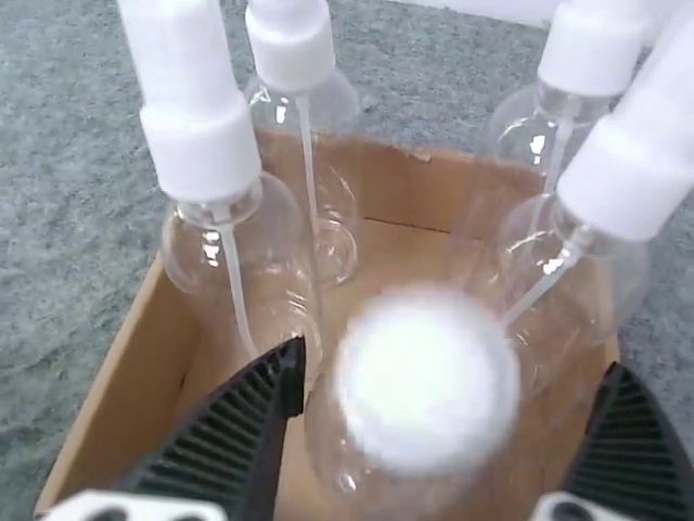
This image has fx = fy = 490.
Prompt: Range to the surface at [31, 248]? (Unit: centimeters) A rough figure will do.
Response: 27

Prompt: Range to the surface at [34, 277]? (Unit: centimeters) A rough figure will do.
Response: 26

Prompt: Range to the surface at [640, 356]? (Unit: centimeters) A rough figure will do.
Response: 22

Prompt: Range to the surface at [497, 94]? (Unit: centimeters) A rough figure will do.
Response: 34

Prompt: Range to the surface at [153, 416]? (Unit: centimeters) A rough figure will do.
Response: 20

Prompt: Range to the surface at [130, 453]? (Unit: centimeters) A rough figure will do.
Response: 19

